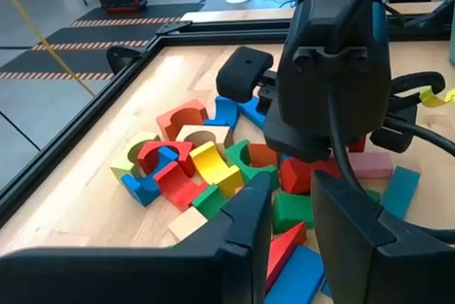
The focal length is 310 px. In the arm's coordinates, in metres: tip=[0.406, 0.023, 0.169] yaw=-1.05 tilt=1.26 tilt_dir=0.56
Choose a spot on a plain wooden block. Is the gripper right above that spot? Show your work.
Plain wooden block: pixel (191, 218)
Spot straight below the gripper: below the picture
Gap right in the picture ≈ -0.091 m
Gap up in the picture ≈ 0.098 m
Picture right, in the arm's axes = (cos(yaw), sin(yaw)) = (cos(-1.05), sin(-1.05)) = (0.498, -0.867)
Picture up, in the arm's axes = (-sin(yaw), cos(yaw)) = (0.867, 0.498)
Move = gap right · picture right + gap up · picture up = -0.091 · (0.498, -0.867) + 0.098 · (0.867, 0.498) = (0.040, 0.128) m
Goal = tip + move = (0.406, 0.023) + (0.040, 0.128) = (0.446, 0.151) m
Length of the move = √(0.040² + 0.128²) = 0.134 m
Lined up (within 0.02 m)? 0.134 ≥ 0.02, so no
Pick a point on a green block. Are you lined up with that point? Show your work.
Green block: pixel (209, 200)
Spot straight below the gripper: below the picture
Gap right in the picture ≈ -0.078 m
Gap up in the picture ≈ 0.122 m
Picture right, in the arm's axes = (cos(yaw), sin(yaw)) = (cos(-1.05), sin(-1.05)) = (0.498, -0.867)
Picture up, in the arm's axes = (-sin(yaw), cos(yaw)) = (0.867, 0.498)
Move = gap right · picture right + gap up · picture up = -0.078 · (0.498, -0.867) + 0.122 · (0.867, 0.498) = (0.067, 0.128) m
Goal = tip + move = (0.406, 0.023) + (0.067, 0.128) = (0.473, 0.151) m
Length of the move = √(0.067² + 0.128²) = 0.144 m
Lined up (within 0.02 m)? 0.144 ≥ 0.02, so no
